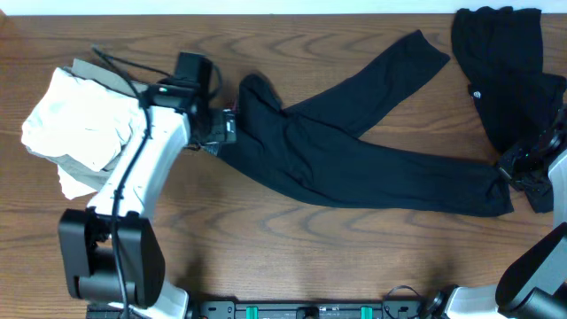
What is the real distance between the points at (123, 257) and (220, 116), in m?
0.38
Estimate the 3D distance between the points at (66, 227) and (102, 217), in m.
0.04
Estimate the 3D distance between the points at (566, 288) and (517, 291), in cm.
5.8
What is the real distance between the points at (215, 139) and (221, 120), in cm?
3.6
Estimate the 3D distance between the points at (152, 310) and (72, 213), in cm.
19.8
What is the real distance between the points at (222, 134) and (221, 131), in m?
0.006
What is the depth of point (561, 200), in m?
0.52
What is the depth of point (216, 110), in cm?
75.9
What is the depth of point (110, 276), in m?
0.45
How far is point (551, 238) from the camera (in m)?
0.44
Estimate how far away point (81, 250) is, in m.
0.43
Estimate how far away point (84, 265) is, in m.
0.44
